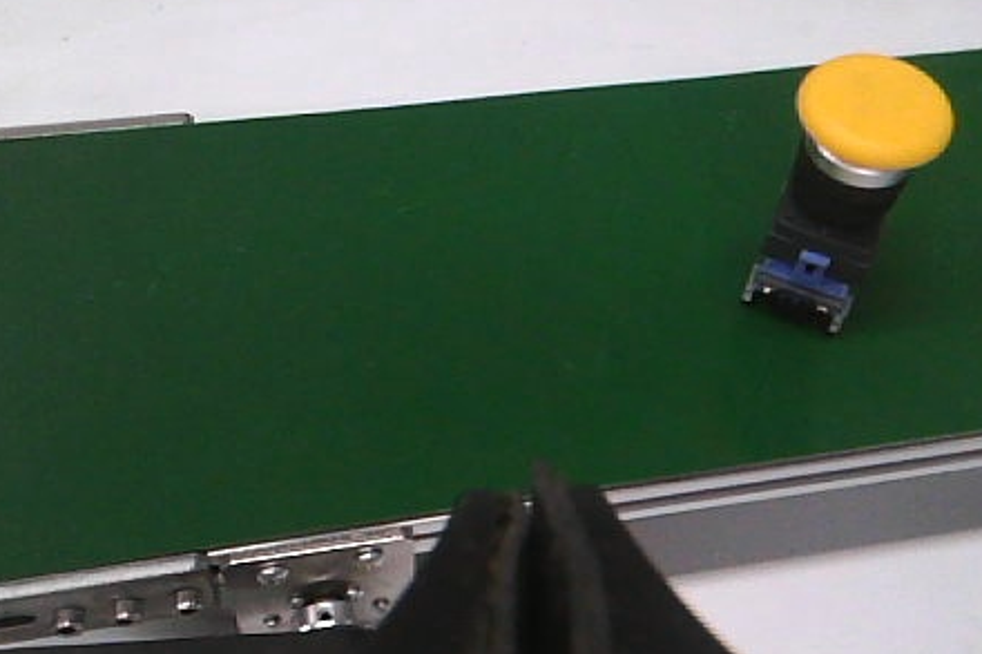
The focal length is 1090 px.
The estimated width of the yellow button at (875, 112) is 4 centimeters.
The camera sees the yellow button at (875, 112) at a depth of 28 centimeters.
